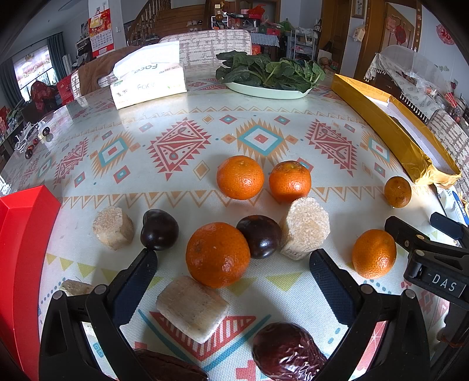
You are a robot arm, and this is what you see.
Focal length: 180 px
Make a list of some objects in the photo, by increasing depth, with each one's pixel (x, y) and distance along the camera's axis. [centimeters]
- sugarcane piece: [195, 309], 7.1 cm
- dark brown chestnut: [263, 235], 9.9 cm
- sugarcane piece: [305, 226], 10.0 cm
- dark brown chestnut: [160, 231], 10.2 cm
- sugarcane piece: [113, 228], 10.4 cm
- green leafy vegetable: [241, 68], 24.3 cm
- red box: [256, 48], 146.8 cm

